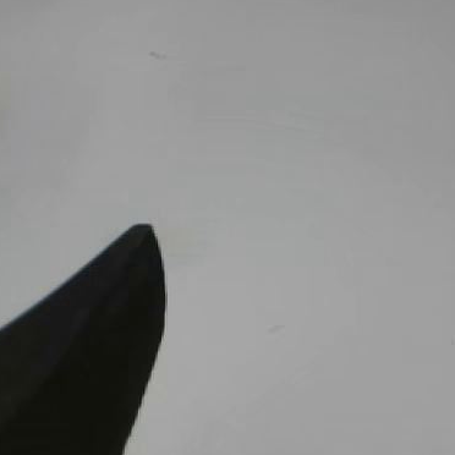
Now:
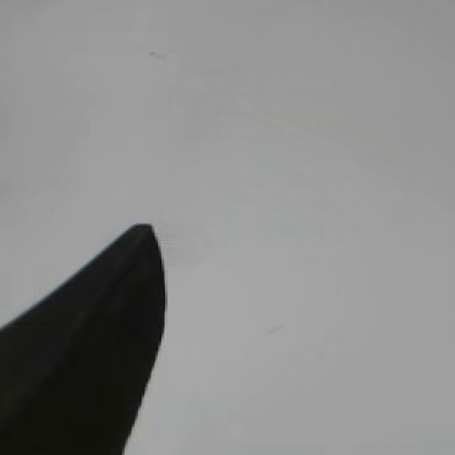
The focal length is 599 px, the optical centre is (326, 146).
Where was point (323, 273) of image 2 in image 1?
[322, 273]
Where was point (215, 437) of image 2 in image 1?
[215, 437]
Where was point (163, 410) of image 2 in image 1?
[162, 410]
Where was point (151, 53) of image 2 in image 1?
[150, 53]
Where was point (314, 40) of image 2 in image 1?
[314, 41]
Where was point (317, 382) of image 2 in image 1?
[316, 382]
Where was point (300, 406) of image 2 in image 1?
[299, 407]
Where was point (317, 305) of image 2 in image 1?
[316, 305]
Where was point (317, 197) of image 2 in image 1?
[316, 197]
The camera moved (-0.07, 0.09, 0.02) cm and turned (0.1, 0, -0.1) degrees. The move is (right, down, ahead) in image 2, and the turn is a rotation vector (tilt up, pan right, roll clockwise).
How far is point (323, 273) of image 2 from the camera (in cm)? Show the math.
In image 1: (322, 273)
Lens distortion: small
Without the rotation = (322, 273) rotated by (-0.1, 0, 0.1) degrees = (322, 274)
Parallax in x = 322 - 323 = -1 px, too small to triangulate
Depth: about 34.3 cm
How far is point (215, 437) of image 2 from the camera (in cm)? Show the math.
In image 1: (215, 437)
Lens distortion: small
Without the rotation = (215, 437) rotated by (-0.1, 0, 0.1) degrees = (214, 438)
Parallax in x = 214 - 215 = -1 px, too small to triangulate
Depth: about 29.0 cm
